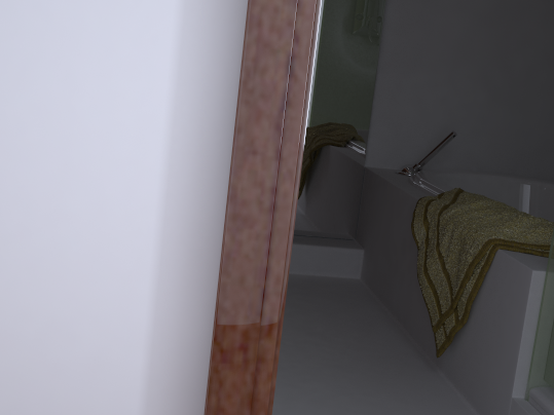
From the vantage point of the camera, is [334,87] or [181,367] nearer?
[181,367]

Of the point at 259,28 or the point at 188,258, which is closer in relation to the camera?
the point at 259,28

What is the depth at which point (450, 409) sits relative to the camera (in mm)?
2466

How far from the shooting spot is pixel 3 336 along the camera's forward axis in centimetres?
116

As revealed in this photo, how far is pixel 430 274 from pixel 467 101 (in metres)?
1.39

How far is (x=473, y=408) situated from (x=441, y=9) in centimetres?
194

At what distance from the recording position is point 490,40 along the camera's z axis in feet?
12.7

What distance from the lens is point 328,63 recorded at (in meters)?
3.79

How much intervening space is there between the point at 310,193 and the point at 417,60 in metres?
0.72

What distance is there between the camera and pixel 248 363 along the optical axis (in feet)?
3.79

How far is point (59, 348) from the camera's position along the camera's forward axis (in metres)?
1.17

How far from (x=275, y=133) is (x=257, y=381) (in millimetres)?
320

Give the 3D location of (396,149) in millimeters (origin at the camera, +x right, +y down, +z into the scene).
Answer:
(513, -250, 3920)

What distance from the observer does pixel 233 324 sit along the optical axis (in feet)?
3.74

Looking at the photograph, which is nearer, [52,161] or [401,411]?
[52,161]

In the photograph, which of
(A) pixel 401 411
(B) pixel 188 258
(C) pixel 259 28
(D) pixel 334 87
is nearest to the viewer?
(C) pixel 259 28

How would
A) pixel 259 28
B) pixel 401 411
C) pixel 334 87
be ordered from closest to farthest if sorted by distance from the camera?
pixel 259 28 < pixel 401 411 < pixel 334 87

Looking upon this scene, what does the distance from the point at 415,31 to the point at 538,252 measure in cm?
170

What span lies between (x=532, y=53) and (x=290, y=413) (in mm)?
2267

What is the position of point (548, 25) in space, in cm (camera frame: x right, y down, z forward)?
(117, -78, 391)

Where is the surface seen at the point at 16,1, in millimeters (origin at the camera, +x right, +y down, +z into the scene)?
(-309, -245, 1086)

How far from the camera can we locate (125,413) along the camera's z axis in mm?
1199

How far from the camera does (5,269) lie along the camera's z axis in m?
1.14
